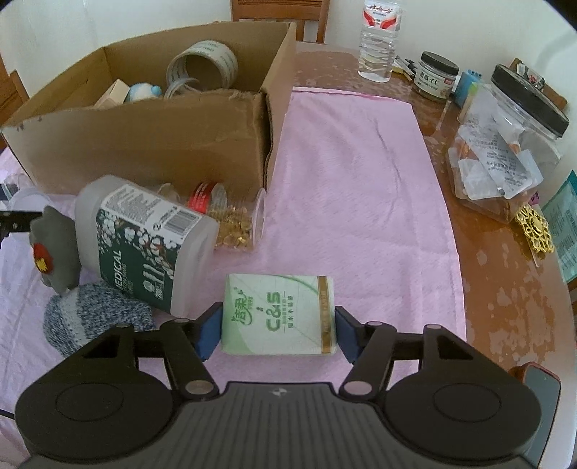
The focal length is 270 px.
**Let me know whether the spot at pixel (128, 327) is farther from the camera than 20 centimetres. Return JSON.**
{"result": false}

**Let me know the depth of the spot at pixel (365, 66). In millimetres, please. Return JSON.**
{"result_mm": 365}

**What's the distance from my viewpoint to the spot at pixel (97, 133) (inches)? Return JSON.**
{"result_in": 5.7}

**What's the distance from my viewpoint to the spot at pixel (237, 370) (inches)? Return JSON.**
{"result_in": 5.9}

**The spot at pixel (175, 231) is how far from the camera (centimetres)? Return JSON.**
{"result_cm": 12.4}

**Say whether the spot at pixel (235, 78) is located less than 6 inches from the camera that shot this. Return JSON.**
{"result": false}

